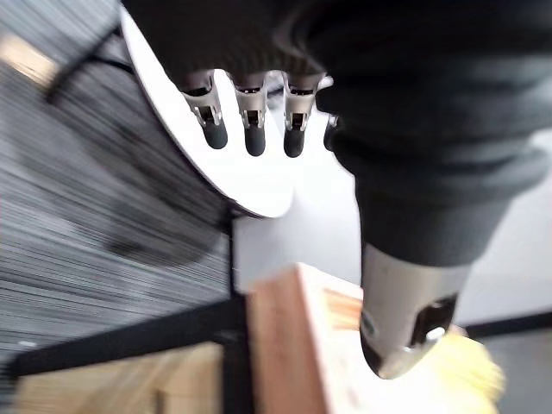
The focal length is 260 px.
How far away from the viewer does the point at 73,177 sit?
719mm

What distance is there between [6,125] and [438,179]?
92.8 cm

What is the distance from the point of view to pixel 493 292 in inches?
23.91

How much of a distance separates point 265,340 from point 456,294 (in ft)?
0.546

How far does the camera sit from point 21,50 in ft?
2.329

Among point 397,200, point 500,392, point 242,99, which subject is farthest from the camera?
point 500,392

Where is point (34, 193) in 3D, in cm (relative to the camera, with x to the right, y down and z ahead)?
(-60.0, -5.0, 62.8)

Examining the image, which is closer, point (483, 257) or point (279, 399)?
point (279, 399)

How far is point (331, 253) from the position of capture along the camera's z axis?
844 mm

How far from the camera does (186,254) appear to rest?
96.2cm

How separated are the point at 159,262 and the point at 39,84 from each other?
0.607 metres

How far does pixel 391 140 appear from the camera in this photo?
63 mm

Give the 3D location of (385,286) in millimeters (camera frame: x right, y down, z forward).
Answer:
(33, 23, 83)

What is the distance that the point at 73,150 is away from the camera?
746mm

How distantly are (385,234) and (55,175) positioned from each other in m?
0.877

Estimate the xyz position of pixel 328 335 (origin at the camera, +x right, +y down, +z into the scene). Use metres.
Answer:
(0.035, 0.095, 0.203)

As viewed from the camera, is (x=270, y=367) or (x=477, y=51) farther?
(x=270, y=367)

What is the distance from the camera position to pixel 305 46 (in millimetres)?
68

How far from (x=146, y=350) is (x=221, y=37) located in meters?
0.298

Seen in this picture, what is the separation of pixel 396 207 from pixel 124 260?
853mm

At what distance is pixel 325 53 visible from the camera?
0.064m

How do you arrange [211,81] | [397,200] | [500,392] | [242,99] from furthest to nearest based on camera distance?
1. [500,392]
2. [242,99]
3. [211,81]
4. [397,200]
